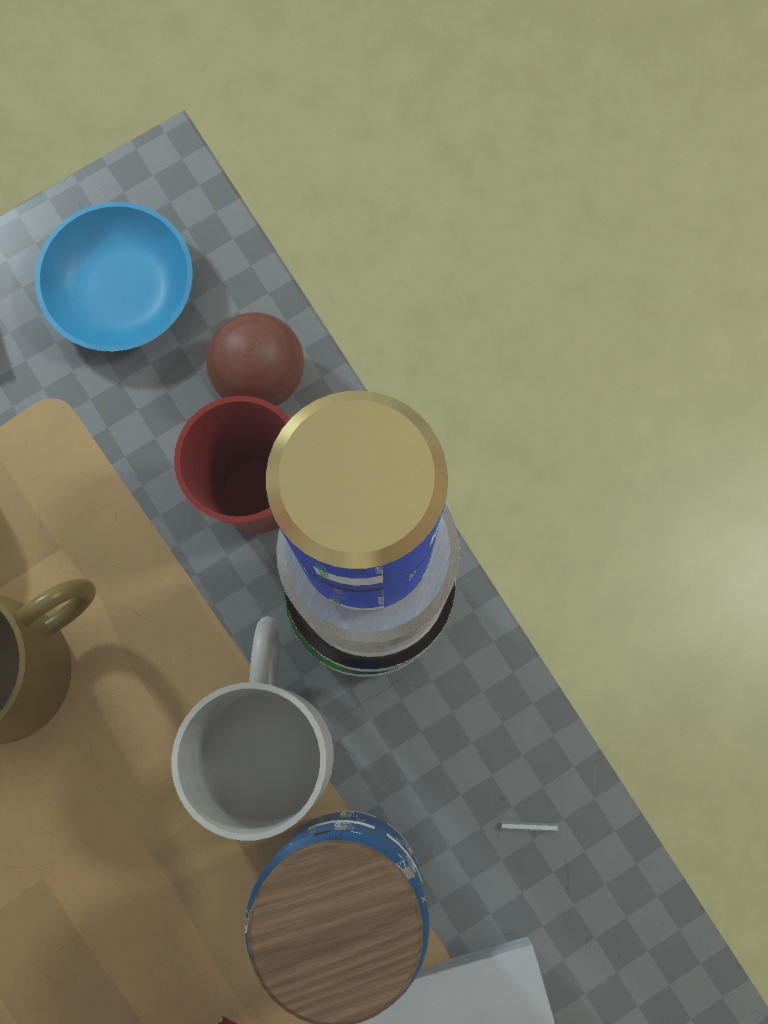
what's the real distance the mug near (252, 752) to the spot at pixel (485, 940)
Tell me briefly.
=> Somewhere around 16.6 cm.
What's the distance from my viewpoint to the ball near (255, 358)? Tell me briefly.
=> Somewhere near 64.6 cm.
From the viewpoint of this shot, is the spot at pixel (624, 177) under 200 cm away? Reply YES or NO.
=> YES
The spot at pixel (132, 106): how much farther than the spot at pixel (465, 575)? Tell me briefly.
=> 90.7 cm, approximately.
How far is the spot at pixel (81, 255) from where the picture was taken? Tell me briefly.
=> About 71.0 cm from the camera.
